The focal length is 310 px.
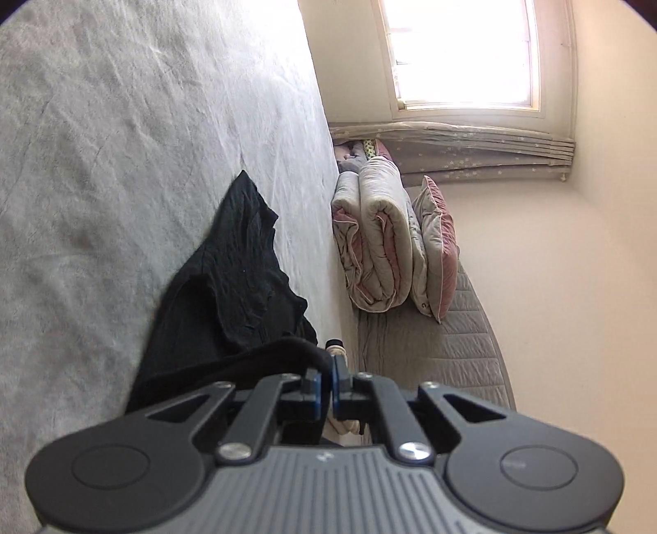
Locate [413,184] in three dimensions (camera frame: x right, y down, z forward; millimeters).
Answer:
(757, -890, 2424)

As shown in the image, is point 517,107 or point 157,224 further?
point 517,107

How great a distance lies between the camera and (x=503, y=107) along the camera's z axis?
187.9 cm

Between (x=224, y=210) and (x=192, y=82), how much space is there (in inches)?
5.31

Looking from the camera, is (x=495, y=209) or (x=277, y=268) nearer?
(x=277, y=268)

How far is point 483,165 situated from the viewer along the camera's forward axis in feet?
7.292

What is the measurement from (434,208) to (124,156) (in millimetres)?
1357

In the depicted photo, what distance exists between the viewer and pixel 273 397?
90mm

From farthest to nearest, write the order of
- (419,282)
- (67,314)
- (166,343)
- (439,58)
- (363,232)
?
1. (439,58)
2. (419,282)
3. (363,232)
4. (166,343)
5. (67,314)

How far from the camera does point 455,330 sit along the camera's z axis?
131.9 cm

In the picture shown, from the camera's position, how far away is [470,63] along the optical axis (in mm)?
1767

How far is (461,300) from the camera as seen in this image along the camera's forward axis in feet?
4.762

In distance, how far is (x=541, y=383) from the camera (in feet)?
3.591

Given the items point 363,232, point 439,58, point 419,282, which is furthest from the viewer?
point 439,58

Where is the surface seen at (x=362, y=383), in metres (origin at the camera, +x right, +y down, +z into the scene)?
(0.014, 0.034, 0.105)

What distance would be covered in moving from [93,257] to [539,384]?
1.535m

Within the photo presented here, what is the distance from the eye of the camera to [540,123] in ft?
6.206

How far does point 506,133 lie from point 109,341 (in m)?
2.703

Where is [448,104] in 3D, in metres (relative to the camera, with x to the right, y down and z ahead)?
(1.005, -1.492, 2.001)

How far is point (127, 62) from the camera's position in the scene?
0.439 ft

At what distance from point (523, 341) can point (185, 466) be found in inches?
62.85

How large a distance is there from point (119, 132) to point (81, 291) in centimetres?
10.2

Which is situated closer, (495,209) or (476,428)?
(476,428)
